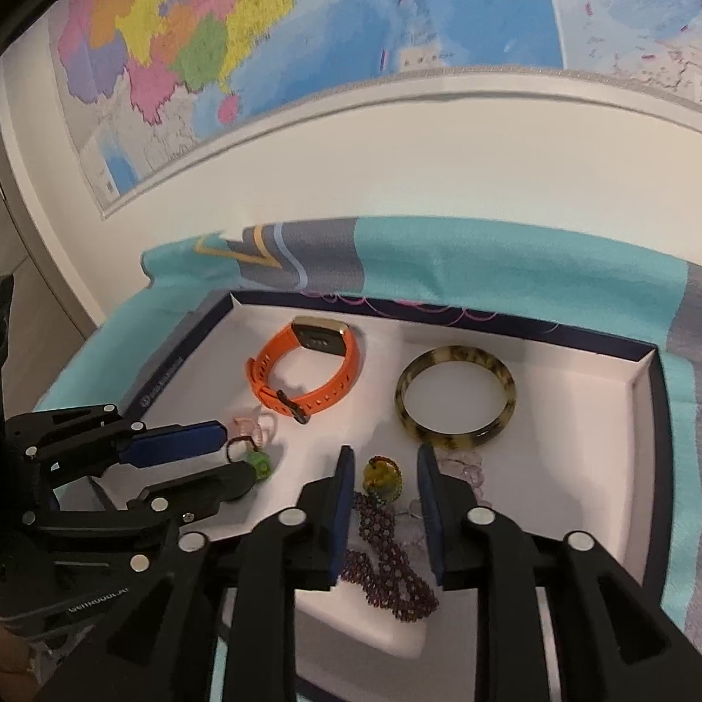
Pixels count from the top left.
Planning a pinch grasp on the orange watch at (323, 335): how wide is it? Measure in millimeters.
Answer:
65 mm
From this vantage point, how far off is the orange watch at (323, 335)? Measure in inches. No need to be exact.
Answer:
8 in
